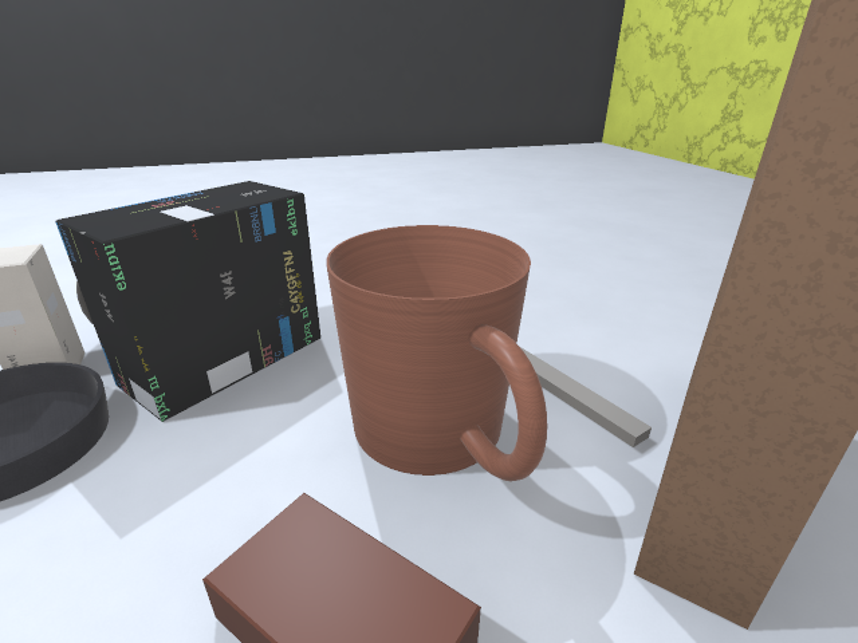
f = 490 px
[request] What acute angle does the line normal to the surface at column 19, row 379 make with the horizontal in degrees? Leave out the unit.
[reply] 7
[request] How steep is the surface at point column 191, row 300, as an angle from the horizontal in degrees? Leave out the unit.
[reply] 90
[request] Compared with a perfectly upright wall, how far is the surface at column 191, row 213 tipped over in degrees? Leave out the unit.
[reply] 89
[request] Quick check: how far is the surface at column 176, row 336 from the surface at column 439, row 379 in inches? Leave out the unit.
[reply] 5.5
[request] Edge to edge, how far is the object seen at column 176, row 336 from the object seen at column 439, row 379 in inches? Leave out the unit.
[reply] 2.5
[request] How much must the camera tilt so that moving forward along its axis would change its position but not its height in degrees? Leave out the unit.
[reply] 29
